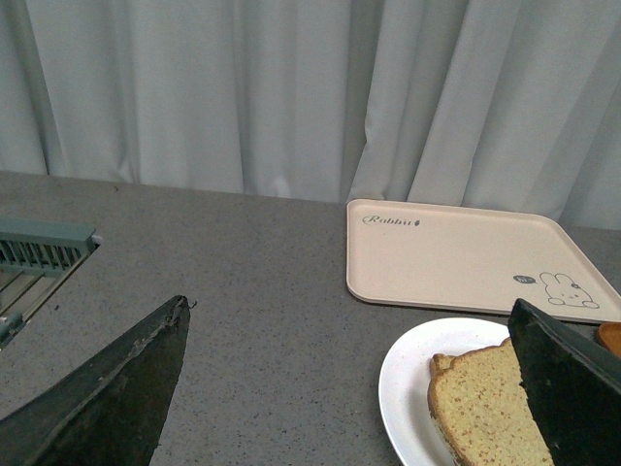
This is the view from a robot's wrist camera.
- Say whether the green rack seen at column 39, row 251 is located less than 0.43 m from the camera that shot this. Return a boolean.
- false
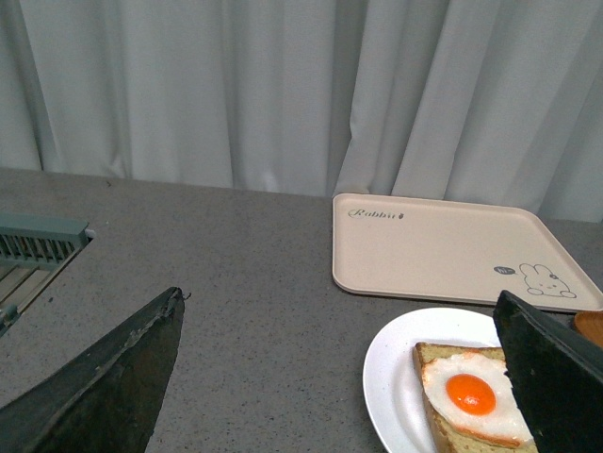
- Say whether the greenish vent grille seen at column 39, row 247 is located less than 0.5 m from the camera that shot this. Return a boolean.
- false
